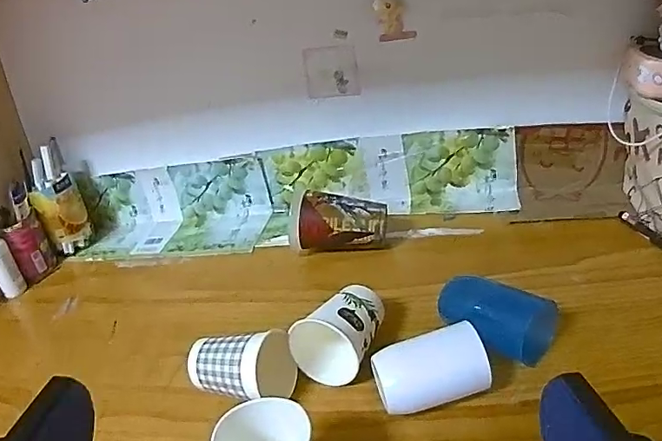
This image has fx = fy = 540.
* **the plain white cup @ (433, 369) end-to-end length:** 0.09 m
